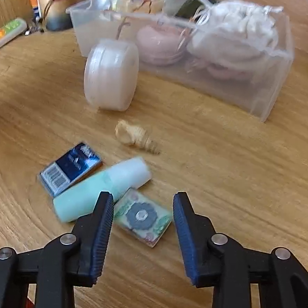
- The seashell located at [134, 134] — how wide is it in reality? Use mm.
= 17
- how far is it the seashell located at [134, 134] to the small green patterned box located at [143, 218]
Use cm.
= 6.7
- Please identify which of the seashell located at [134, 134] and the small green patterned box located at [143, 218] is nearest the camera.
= small green patterned box
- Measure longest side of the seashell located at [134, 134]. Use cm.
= 3.5
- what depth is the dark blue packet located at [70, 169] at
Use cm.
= 15.7
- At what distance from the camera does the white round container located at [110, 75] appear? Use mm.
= 153
